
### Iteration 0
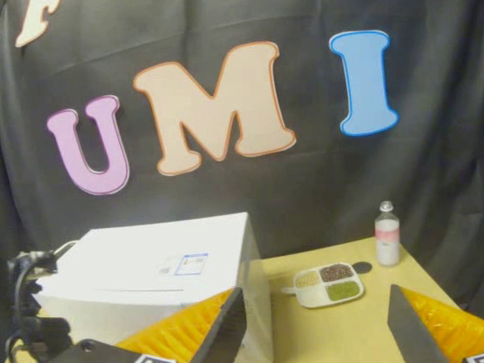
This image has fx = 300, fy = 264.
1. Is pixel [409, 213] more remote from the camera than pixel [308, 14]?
yes

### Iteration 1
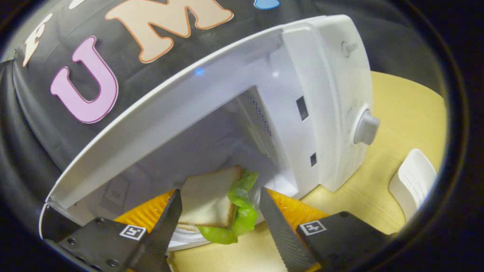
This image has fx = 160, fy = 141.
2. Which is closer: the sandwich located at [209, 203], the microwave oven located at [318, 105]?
the microwave oven
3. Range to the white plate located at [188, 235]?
18.5 cm
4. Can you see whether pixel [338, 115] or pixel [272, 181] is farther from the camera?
pixel [272, 181]
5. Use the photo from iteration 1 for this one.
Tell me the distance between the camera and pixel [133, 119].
7.5 cm
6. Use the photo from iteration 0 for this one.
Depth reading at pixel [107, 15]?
62.1 cm

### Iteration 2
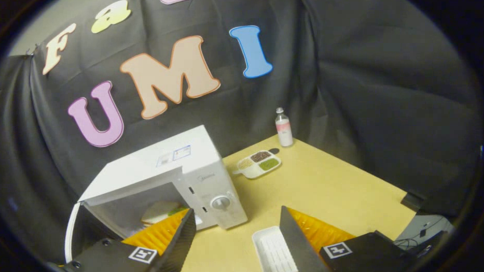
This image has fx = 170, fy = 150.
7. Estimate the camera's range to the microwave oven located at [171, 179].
31.7 cm
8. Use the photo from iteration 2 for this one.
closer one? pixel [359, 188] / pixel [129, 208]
pixel [359, 188]
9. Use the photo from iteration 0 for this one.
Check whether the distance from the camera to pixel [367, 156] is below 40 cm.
no
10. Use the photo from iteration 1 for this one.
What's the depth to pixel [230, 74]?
8.8 cm
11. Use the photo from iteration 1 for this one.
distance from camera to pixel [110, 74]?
30.2 cm
